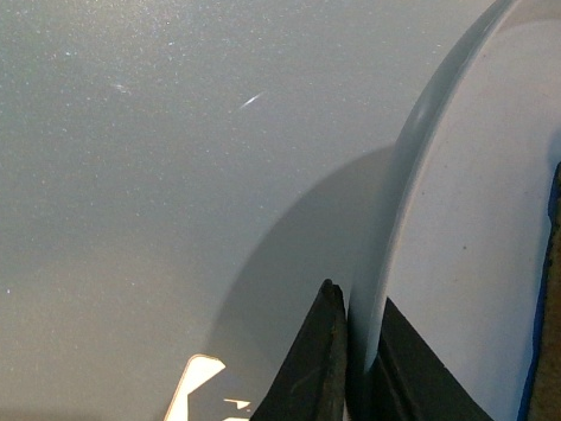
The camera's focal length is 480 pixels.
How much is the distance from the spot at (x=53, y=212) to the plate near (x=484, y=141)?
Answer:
4.9 inches
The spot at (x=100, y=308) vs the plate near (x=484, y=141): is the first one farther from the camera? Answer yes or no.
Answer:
yes
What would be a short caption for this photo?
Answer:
Robot gripper at a dish's rim
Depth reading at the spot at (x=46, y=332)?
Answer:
5.7 inches
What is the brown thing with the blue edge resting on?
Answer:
The white dish
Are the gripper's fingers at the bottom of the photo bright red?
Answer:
No, the gripper's fingers are black.
